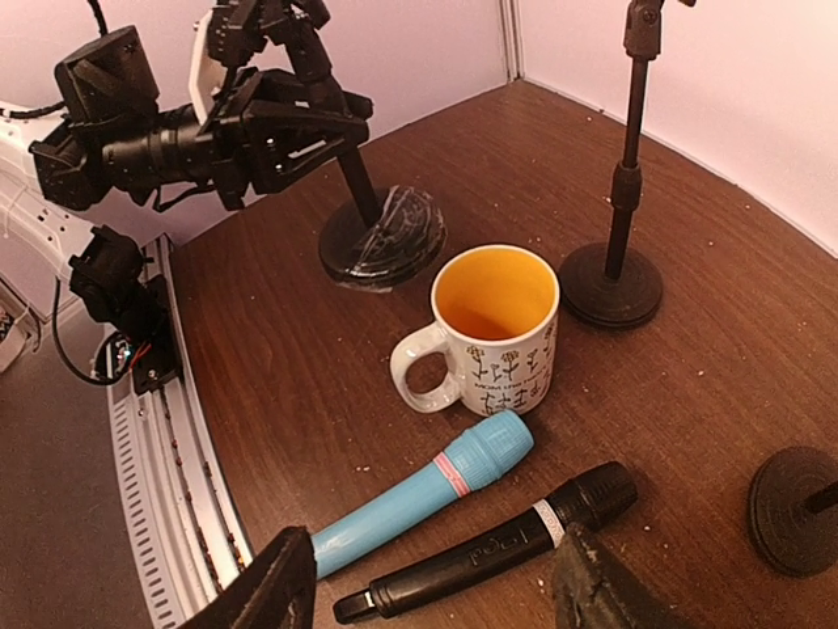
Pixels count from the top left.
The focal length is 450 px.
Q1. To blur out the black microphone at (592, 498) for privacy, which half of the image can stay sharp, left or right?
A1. Left.

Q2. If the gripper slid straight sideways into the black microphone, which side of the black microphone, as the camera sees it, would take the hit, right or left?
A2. Left.

